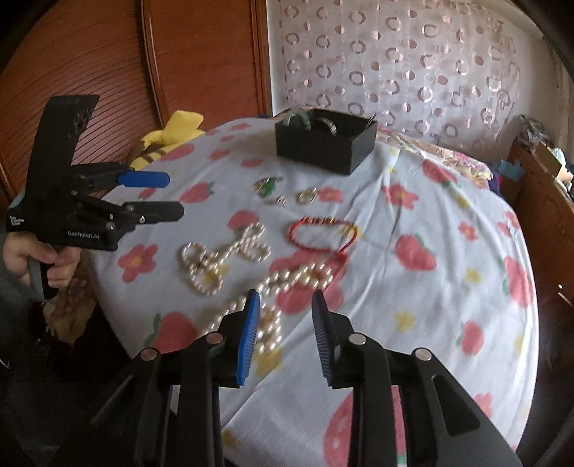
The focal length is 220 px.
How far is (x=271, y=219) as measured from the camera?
23.6 centimetres

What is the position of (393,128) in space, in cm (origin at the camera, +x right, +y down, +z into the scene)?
(99.7, -106.6, 168.4)

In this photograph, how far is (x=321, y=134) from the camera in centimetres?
26.6

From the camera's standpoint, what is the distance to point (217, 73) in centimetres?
82.4

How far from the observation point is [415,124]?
60.57 inches

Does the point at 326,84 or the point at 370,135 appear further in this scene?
the point at 326,84

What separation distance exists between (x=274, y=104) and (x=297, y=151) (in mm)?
2266

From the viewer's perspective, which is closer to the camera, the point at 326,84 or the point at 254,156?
the point at 254,156

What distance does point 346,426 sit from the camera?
104mm

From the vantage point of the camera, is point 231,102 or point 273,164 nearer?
point 273,164

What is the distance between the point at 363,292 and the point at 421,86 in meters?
2.055

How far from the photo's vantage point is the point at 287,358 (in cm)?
14.0

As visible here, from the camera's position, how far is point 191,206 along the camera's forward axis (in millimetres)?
261

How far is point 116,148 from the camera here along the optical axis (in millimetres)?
600

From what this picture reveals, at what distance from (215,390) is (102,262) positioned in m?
0.256

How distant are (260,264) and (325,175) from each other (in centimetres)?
16.5

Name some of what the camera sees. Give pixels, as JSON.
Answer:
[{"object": "pale green bangle", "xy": [295, 118]}]

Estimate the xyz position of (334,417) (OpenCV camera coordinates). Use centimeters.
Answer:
(3.2, 11.5, 10.9)
